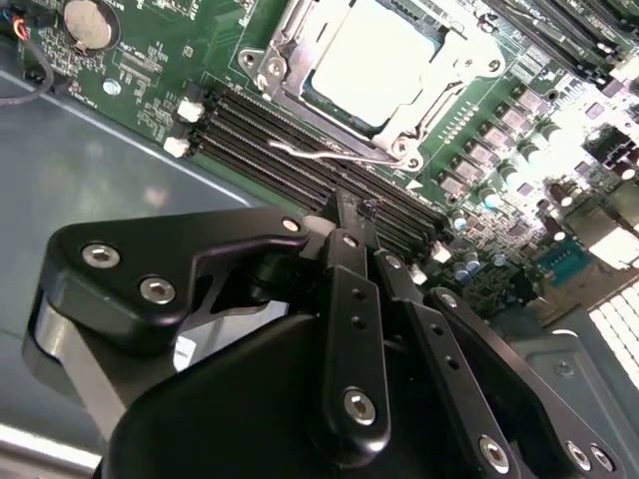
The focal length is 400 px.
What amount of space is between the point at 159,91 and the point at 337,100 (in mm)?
87

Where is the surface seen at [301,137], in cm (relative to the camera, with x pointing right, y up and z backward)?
(-0.8, 5.0, -19.7)

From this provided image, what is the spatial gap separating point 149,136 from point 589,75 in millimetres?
205

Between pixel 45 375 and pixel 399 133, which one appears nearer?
pixel 45 375

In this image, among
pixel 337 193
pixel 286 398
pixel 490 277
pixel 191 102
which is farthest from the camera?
pixel 490 277

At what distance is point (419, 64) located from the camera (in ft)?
0.55

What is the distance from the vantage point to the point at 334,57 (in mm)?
168

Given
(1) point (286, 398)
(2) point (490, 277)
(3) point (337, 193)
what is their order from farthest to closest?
(2) point (490, 277) > (3) point (337, 193) > (1) point (286, 398)

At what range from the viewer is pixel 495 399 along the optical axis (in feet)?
0.31

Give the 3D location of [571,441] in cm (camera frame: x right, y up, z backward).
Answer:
(5.2, -4.2, -8.1)

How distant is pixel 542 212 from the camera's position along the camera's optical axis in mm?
214

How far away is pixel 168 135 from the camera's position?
0.19 m

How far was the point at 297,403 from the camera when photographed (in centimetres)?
6.7

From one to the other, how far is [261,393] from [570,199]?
19.3cm

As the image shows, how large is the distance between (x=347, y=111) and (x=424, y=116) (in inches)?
1.42

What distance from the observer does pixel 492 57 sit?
16.9 cm

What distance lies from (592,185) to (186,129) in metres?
0.20

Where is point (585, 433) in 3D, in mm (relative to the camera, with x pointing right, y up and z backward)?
(58, -43, -85)

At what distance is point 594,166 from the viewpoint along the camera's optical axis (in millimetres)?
197

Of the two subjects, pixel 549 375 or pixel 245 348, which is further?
pixel 549 375

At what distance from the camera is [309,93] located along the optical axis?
7.15 inches

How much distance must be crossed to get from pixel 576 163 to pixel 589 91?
0.118 feet

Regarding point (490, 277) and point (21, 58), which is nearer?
point (21, 58)
